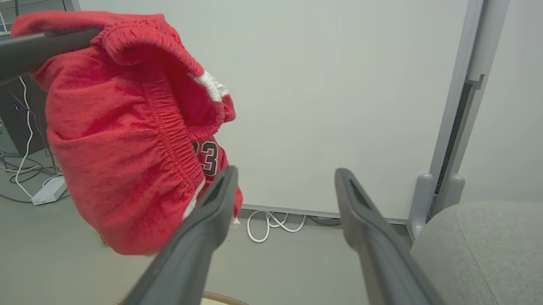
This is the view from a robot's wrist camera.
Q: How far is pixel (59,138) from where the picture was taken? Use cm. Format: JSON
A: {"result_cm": 13.7}
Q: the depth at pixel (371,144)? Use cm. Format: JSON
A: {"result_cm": 64.1}
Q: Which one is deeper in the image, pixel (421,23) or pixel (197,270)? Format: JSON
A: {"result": "pixel (421,23)"}
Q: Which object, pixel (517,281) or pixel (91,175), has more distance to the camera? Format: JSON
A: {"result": "pixel (517,281)"}
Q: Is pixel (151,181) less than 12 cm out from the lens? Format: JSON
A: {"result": false}
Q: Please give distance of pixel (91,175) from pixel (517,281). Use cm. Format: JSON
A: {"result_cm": 39.0}
